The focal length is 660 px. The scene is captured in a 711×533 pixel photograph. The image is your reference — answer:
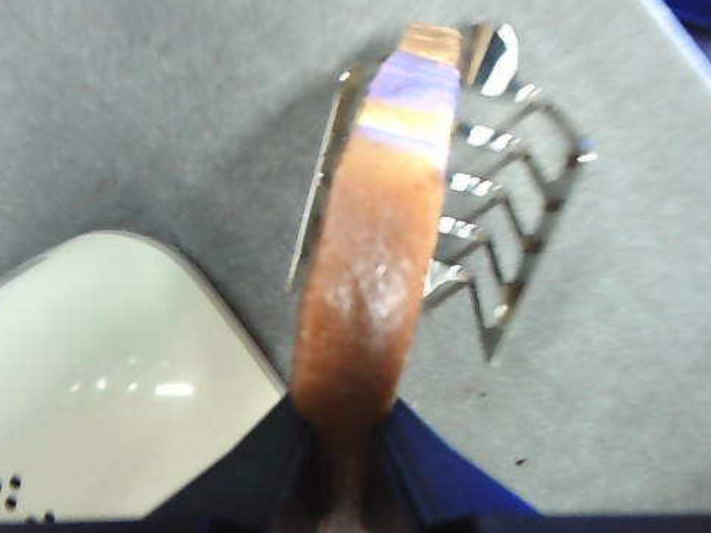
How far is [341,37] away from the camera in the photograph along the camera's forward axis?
9.84 inches

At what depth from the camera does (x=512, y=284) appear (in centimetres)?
27.8

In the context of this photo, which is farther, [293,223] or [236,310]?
[236,310]

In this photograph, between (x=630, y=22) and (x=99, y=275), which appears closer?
(x=630, y=22)

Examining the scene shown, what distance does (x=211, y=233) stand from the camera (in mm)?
297

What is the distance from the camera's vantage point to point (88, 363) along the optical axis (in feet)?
0.70

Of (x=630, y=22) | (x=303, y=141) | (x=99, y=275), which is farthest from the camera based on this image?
(x=303, y=141)

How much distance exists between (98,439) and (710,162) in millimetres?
229

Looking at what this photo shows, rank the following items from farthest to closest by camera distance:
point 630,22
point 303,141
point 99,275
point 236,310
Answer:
1. point 236,310
2. point 303,141
3. point 99,275
4. point 630,22

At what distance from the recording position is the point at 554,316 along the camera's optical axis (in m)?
0.28

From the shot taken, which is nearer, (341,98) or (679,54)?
(679,54)

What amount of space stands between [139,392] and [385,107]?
16.3 centimetres

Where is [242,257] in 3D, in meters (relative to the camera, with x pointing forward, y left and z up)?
(0.298, 0.051, 0.004)

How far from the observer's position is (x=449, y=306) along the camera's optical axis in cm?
28.7

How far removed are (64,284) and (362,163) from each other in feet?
0.61

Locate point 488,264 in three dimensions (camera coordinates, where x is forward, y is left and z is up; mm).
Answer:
(276, -55, 1)

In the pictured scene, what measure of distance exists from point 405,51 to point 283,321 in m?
0.20

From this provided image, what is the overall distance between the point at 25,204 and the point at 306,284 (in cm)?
26.8

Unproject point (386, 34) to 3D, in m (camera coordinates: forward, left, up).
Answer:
(0.246, -0.012, 0.087)

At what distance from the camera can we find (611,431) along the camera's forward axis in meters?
0.30

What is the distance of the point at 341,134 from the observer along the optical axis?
0.27 meters

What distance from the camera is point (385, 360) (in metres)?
0.09
